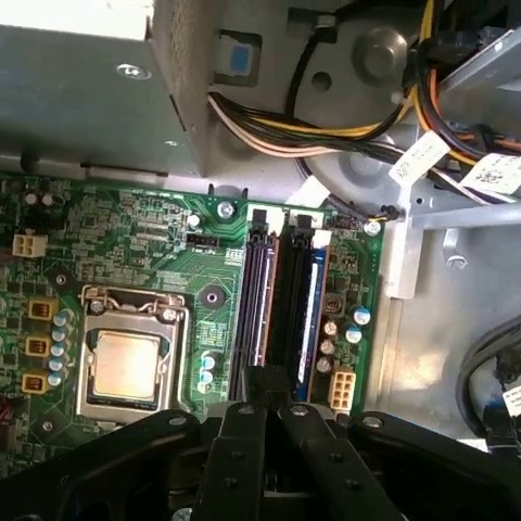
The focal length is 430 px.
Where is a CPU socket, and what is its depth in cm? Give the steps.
Pixel: (135, 339)
Endpoints: (81, 353), (186, 358)
Apparent size = sqrt((186 - 81)^2 + (358 - 353)^2) = 105 px
Real size: about 5.1 cm
Distance from the camera = focal length * real size / apparent size = 430 * 5.1 / 105 = 20.9 cm
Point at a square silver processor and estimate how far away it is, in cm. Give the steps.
Pixel: (125, 368)
Endpoints: (122, 398), (129, 333)
Apparent size = sqrt((129 - 122)^2 + (398 - 333)^2) = 65 px
Real size: about 3.3 cm
Distance from the camera = focal length * real size / apparent size = 430 * 3.3 / 65 = 21.8 cm
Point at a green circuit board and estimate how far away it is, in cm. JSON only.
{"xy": [115, 236], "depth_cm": 20.9}
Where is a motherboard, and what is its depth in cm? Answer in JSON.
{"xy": [67, 308], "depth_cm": 21.0}
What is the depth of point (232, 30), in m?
0.21
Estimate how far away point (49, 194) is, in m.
0.20
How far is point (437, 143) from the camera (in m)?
0.18
